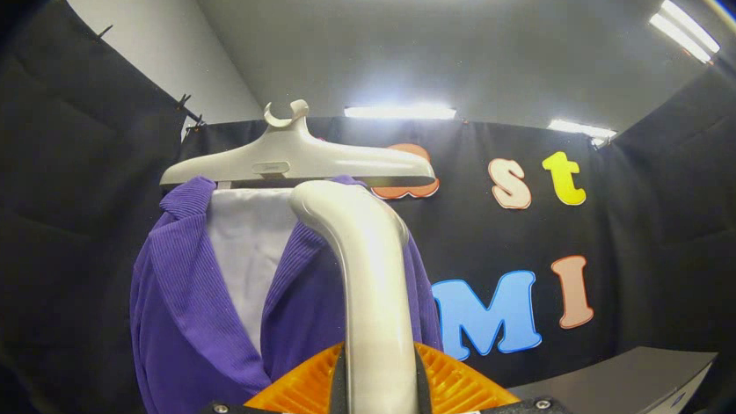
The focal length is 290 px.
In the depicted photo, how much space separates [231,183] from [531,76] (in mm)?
2739

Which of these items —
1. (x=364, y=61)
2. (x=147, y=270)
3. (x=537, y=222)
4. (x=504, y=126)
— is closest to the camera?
(x=147, y=270)

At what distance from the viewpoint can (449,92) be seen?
2482 mm

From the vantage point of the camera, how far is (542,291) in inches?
30.17

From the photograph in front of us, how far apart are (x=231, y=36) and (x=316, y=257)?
2.430 metres

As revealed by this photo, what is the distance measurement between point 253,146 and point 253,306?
22.8 cm

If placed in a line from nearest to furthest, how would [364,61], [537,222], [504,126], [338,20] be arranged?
[537,222] < [504,126] < [338,20] < [364,61]

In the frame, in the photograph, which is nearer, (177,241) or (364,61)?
(177,241)

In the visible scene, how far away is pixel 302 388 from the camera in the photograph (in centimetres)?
8.7

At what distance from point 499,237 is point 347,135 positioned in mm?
641

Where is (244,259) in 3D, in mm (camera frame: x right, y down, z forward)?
(-129, 62, 277)

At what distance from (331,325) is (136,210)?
32.57 inches

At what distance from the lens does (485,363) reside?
65.8cm

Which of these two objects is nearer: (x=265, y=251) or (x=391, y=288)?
(x=391, y=288)

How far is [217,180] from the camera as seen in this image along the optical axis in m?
0.326

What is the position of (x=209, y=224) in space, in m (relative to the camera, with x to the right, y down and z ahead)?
(-0.180, 0.021, 0.291)

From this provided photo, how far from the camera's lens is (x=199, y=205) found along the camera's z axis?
0.929ft

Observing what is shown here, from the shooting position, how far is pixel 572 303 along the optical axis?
2.436ft

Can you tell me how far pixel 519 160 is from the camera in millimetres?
1004

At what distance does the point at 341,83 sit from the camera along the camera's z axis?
2.432 metres

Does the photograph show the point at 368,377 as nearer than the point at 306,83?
Yes

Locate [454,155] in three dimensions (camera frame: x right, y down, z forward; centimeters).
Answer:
(31.0, -21.8, 99.6)

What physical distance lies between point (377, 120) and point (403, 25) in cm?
138.3
